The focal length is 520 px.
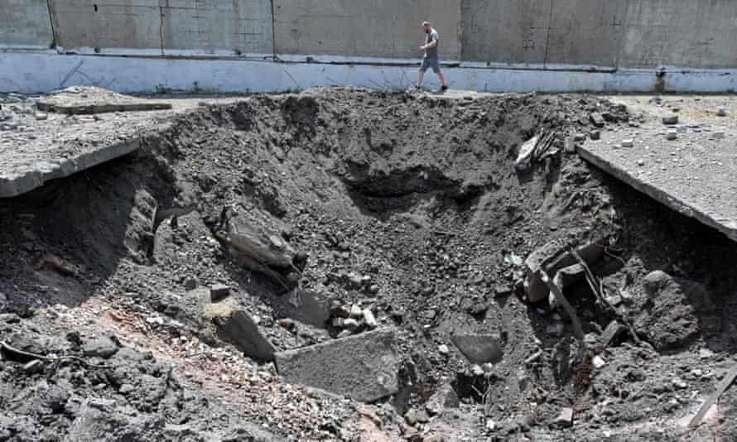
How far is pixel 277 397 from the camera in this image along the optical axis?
423 centimetres

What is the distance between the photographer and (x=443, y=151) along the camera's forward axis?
7.83 m

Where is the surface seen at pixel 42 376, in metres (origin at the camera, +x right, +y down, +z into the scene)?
(-2.00, 0.95, 3.19)

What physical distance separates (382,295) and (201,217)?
2.29m

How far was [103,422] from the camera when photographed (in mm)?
3021

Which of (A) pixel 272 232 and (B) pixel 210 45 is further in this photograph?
(B) pixel 210 45

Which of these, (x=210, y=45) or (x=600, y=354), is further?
(x=210, y=45)

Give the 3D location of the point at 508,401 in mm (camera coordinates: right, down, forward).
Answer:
(1462, 1885, 5422)

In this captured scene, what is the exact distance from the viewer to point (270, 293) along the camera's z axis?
18.4 ft

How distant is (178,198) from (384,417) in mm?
3184

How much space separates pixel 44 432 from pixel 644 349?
475 cm

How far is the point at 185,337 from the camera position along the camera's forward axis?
4457 mm

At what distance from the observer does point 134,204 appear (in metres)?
5.34

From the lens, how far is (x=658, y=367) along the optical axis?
178 inches

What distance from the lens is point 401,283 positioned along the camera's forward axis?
6.61m

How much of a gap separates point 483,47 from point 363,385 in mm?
10360

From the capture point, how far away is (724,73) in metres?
15.0

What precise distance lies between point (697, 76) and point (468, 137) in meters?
10.8

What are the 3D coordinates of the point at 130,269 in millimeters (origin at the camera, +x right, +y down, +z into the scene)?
(-2185, 445, 4777)

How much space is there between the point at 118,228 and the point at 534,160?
5255mm

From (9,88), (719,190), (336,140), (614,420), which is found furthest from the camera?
(9,88)

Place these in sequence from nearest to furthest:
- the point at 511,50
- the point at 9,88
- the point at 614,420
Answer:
1. the point at 614,420
2. the point at 9,88
3. the point at 511,50

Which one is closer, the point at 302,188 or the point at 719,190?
the point at 719,190
